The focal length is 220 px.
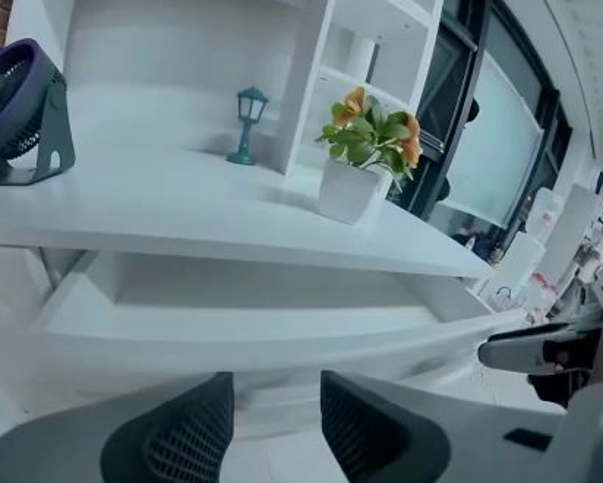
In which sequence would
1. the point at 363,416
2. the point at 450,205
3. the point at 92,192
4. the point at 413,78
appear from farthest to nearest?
the point at 450,205 > the point at 413,78 > the point at 92,192 > the point at 363,416

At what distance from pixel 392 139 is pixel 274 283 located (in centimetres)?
25.1

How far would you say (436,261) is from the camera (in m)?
0.263

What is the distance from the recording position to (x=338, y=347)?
4.60 inches

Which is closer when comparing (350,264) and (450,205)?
(350,264)

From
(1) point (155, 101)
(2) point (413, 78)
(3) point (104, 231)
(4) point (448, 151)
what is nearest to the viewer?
(3) point (104, 231)

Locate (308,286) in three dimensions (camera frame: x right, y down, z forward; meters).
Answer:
(0.012, 0.073, 0.360)

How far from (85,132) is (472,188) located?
245.2 cm

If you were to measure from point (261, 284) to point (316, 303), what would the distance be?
8.9 cm

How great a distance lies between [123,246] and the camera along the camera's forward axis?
0.423 ft

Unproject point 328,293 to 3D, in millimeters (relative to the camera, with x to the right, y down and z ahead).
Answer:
(45, 85, 358)

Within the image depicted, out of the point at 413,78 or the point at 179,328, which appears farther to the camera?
the point at 413,78

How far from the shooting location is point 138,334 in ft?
0.617

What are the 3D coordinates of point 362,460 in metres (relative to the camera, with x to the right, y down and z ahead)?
(0.024, 0.078, 0.058)

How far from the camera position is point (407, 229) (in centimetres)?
36.9

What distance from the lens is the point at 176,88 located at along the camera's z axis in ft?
1.849

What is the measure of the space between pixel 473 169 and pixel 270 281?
2.046 meters

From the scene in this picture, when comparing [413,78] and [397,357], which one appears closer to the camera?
[397,357]

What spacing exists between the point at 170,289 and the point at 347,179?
263mm

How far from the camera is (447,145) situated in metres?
1.332

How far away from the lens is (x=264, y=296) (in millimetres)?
306

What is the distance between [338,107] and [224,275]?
274mm

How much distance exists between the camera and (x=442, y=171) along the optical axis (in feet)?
4.570
